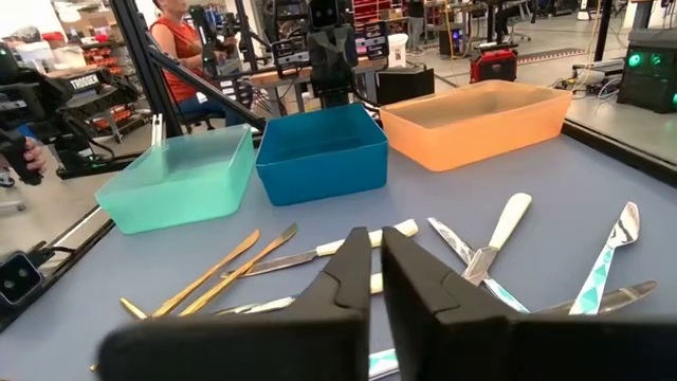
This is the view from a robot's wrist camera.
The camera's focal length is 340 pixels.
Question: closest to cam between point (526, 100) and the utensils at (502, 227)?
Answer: The utensils at (502, 227).

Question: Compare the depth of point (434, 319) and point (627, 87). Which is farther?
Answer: Point (627, 87).

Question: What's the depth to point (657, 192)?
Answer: 0.370 m.

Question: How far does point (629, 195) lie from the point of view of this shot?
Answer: 0.373 m.

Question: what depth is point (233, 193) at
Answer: 0.483 m.

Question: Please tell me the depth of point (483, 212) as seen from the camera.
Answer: 0.388 m.

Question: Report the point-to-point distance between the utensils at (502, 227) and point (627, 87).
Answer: 3.928 m.

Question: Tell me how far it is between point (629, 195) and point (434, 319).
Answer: 0.435 m.

